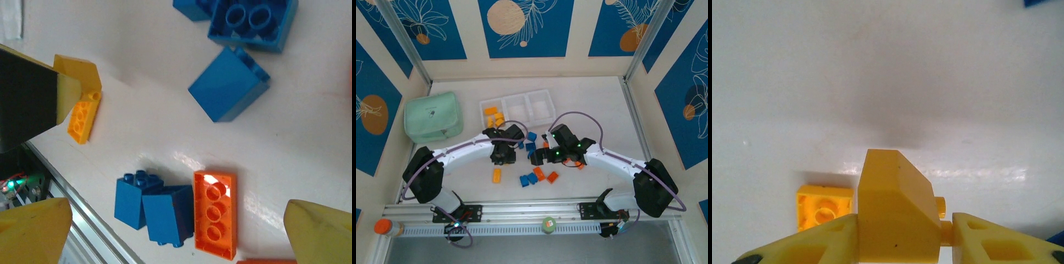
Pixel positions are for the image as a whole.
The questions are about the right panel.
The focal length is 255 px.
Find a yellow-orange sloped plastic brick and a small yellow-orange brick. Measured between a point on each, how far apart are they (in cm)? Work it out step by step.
Yellow-orange sloped plastic brick: pixel (898, 217), depth ≈ 8.5 cm
Small yellow-orange brick: pixel (825, 208), depth ≈ 14.4 cm
Difference in the image plane ≈ 4.5 cm
Depth difference = 14.4 − 8.5 = 5.9 cm
Total distance = √(difference in the image plane² + depth difference²) = √(4.5² + 5.9²) = 7.4 cm
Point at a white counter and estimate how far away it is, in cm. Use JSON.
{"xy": [888, 55], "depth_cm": 13.2}
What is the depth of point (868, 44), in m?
0.130
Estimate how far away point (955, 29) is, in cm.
12.8
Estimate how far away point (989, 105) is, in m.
0.140
